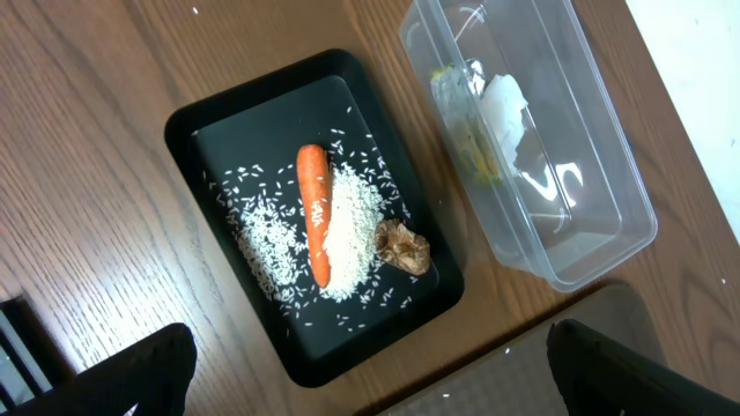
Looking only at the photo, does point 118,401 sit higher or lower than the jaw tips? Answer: Lower.
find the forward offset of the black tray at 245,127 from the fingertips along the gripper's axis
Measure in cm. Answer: 28.9 cm.
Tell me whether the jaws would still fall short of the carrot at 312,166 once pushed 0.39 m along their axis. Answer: No.
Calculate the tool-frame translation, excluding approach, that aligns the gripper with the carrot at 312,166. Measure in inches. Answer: Left: 2.2 in, down: 1.9 in.
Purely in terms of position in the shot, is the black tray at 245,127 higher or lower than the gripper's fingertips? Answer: Higher.
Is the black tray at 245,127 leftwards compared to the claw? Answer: Yes.
